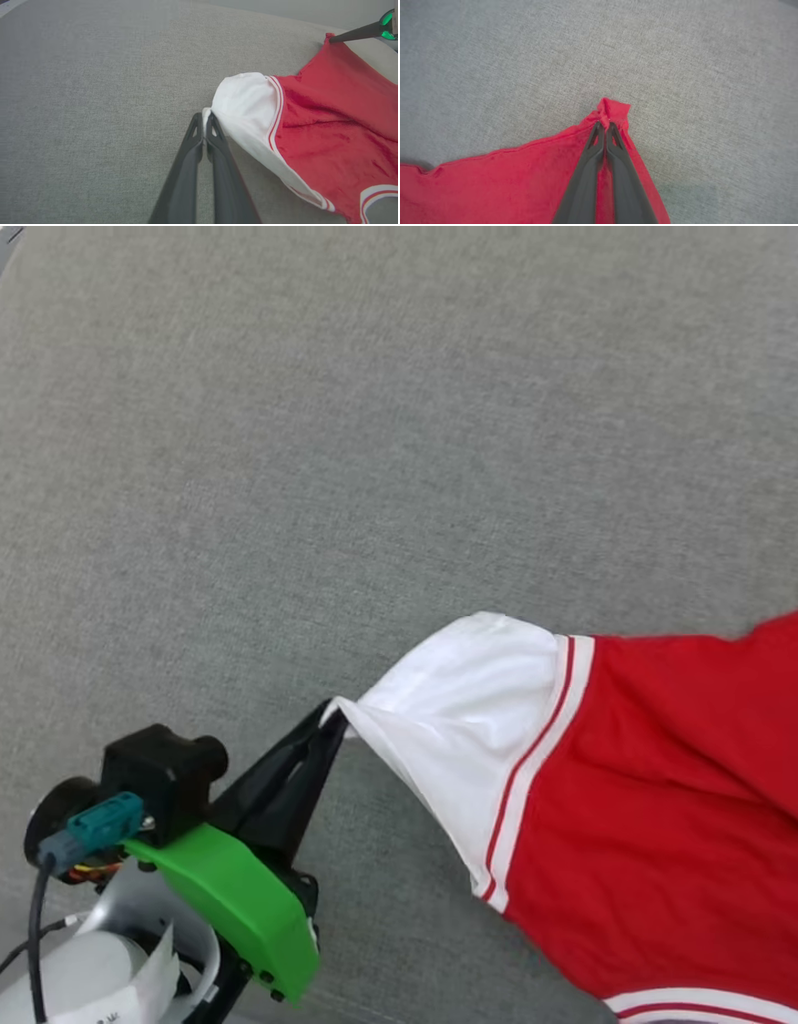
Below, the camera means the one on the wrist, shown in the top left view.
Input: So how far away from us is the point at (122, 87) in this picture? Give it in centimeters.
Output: 17.8 centimeters.
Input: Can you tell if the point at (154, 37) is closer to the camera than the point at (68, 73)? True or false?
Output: False.
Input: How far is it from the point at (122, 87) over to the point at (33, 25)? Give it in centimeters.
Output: 19.3 centimeters.
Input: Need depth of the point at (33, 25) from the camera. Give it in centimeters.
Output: 21.3 centimeters.
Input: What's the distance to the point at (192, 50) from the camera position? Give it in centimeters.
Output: 22.9 centimeters.
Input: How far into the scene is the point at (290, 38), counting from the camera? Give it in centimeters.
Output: 30.5 centimeters.
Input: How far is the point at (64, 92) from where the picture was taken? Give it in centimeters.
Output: 16.4 centimeters.
